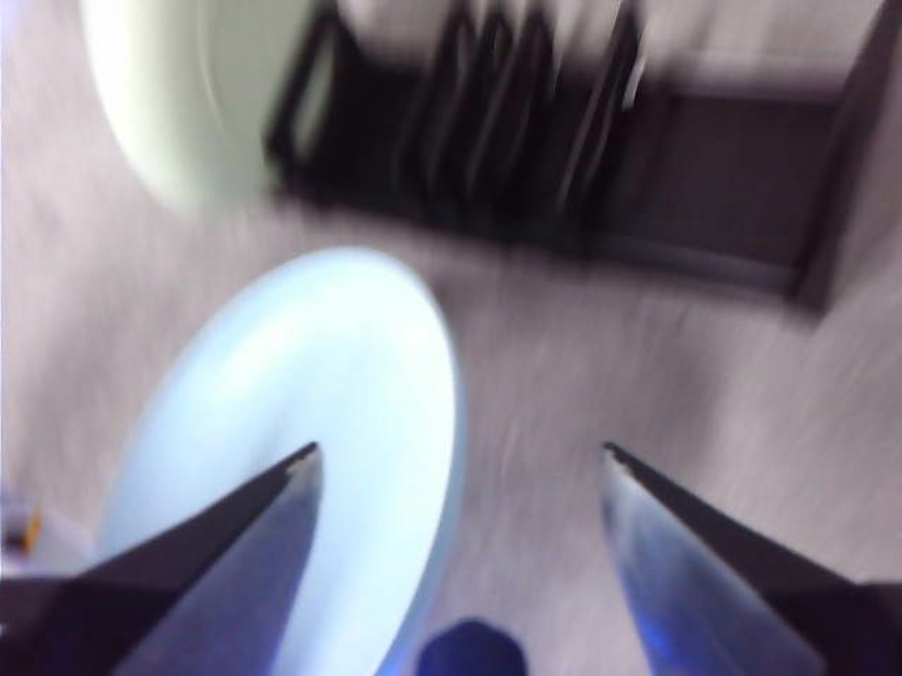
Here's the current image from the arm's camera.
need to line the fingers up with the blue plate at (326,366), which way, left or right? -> left
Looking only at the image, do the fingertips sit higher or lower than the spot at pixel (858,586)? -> higher
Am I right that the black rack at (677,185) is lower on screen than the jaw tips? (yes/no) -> no
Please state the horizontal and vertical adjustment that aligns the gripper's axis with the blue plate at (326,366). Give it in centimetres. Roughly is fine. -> 7cm to the left; 7cm down
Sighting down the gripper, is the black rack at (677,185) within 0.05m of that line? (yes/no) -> no
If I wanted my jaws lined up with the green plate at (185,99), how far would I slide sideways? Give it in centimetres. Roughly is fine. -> 14cm to the left
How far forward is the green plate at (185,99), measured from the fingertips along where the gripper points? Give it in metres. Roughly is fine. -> 0.23m
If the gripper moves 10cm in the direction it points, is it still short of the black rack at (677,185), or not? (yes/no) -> yes
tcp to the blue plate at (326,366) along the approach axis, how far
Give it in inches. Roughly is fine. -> 8in
